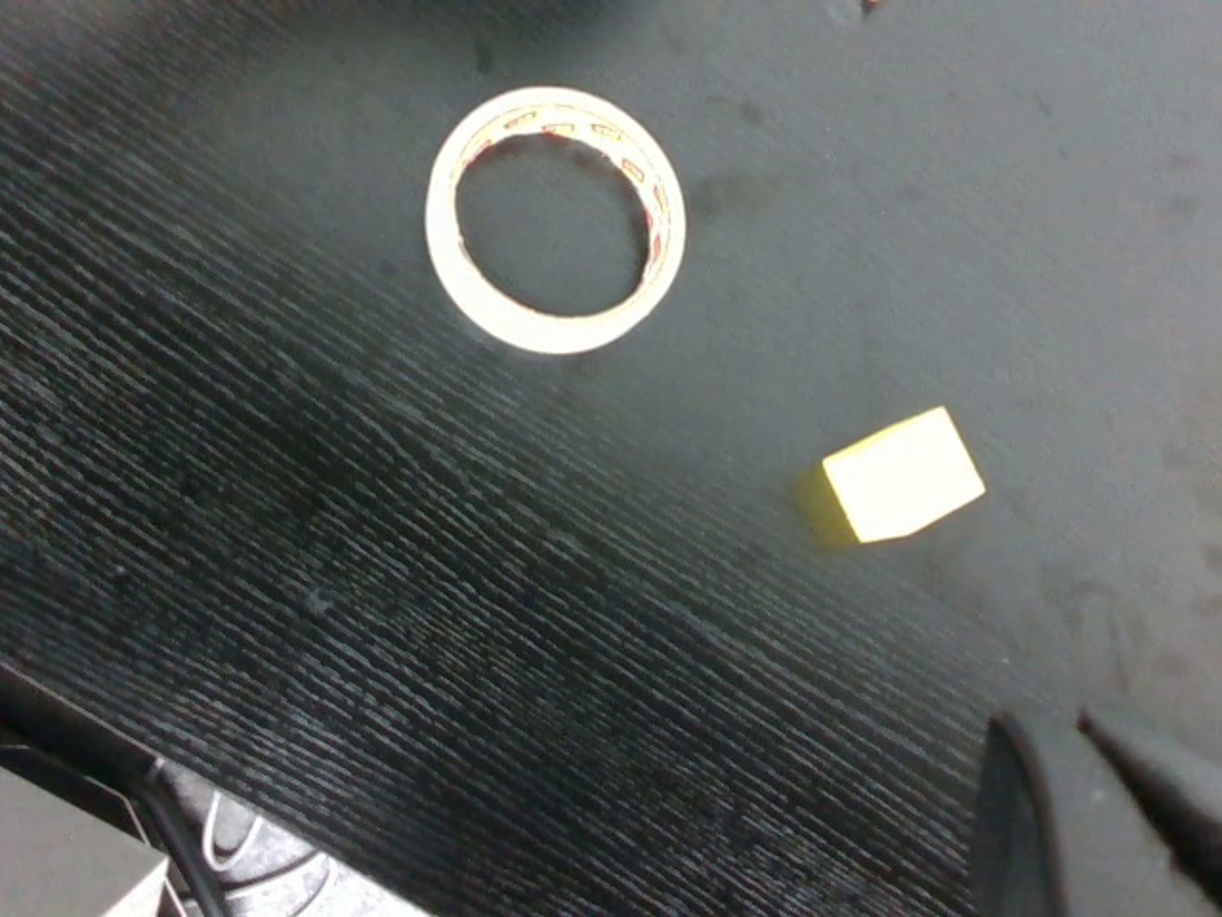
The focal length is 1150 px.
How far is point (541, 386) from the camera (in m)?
0.423
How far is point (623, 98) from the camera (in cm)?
44.8
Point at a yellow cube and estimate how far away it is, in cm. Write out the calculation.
Location: (902, 476)
Endpoints: (807, 526), (966, 447)
Size in pixels = sqrt((966 - 807)^2 + (526 - 447)^2) = 178 px
Real size ≈ 6.6 cm
Distance from the camera = focal length * real size / size in pixels = 1150 * 6.6 / 178 = 42.6 cm
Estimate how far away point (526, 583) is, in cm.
41.3
